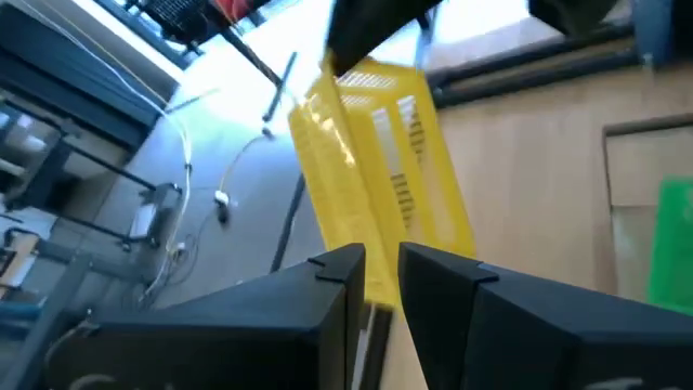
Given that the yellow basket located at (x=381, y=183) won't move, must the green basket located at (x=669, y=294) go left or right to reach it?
Left
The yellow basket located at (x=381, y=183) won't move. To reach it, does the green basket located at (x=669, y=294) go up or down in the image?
Up
